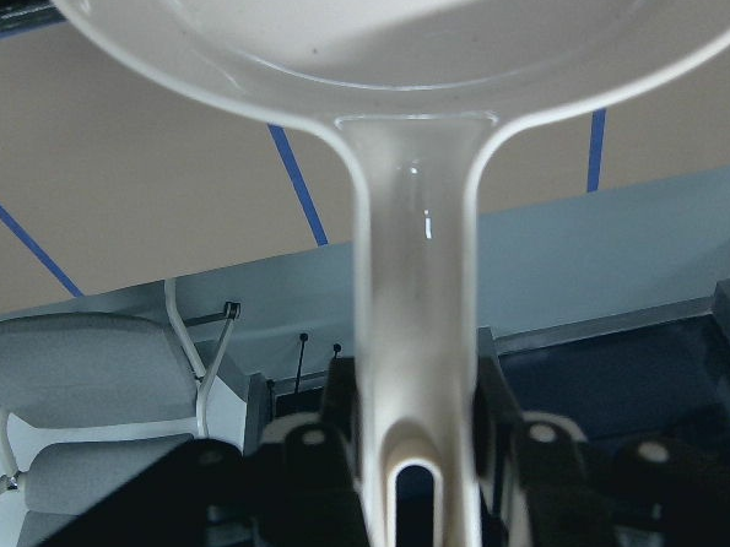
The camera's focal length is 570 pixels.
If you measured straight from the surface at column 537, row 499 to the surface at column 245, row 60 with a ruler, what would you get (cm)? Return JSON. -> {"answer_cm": 14.3}
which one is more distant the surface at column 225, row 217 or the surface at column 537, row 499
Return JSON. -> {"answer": "surface at column 225, row 217"}
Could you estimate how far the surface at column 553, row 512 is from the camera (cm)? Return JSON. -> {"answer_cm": 8.6}
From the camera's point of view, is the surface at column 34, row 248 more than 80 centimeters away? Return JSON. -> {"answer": false}
